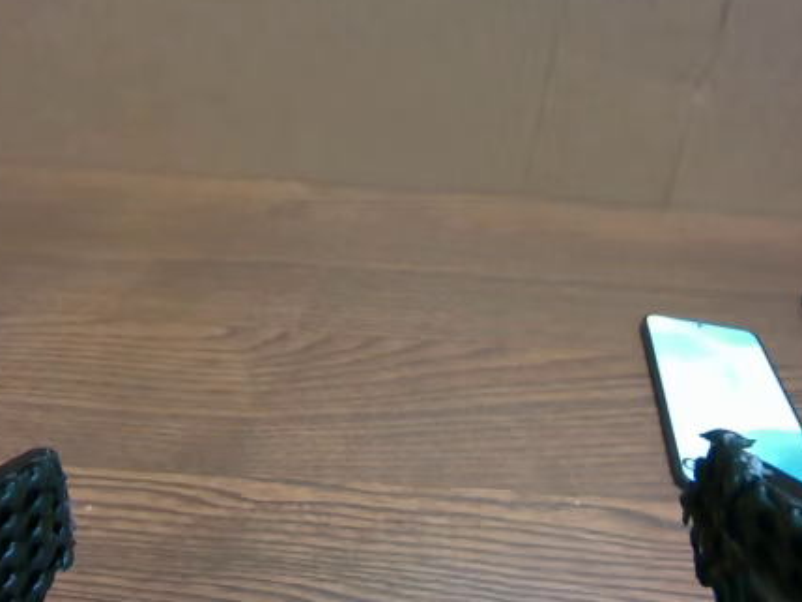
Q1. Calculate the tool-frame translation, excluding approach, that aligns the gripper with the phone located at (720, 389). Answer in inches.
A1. Aligning the claw with the phone located at (720, 389) in the gripper frame takes 8.4 in right and 6.0 in down.

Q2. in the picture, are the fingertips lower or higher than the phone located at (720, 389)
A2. In the picture, the fingertips appear lower than the phone located at (720, 389).

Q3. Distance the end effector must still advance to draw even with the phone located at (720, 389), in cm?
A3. To be level with the phone located at (720, 389), the gripper must still advance 22.0 cm.

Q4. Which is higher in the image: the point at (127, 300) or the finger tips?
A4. In the image, the point at (127, 300) appears higher than the finger tips.

